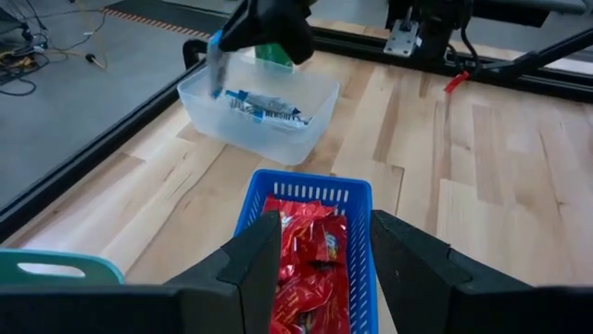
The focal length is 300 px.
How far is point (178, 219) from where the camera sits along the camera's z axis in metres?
0.32

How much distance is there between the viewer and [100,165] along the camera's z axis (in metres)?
0.37

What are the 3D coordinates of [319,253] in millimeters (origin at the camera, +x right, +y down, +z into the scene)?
(17, 70, 252)

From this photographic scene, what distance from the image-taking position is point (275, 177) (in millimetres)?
295

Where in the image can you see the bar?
(215,68)

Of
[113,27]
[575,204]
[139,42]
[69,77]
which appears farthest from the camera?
[113,27]

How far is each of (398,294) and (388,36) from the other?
26.48 inches

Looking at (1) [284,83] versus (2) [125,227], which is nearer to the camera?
(2) [125,227]

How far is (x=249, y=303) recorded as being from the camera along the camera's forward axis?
63mm

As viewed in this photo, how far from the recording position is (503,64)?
0.53 meters

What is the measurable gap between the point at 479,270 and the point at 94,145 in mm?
432

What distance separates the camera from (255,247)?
75 millimetres

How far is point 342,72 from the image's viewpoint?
55.6 centimetres

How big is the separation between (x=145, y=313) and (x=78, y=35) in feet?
11.57

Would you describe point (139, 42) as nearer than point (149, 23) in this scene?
Yes

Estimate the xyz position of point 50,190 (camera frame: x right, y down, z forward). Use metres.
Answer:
(-0.273, 0.023, 0.326)

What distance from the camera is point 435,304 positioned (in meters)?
0.06

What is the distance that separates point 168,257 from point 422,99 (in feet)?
1.45
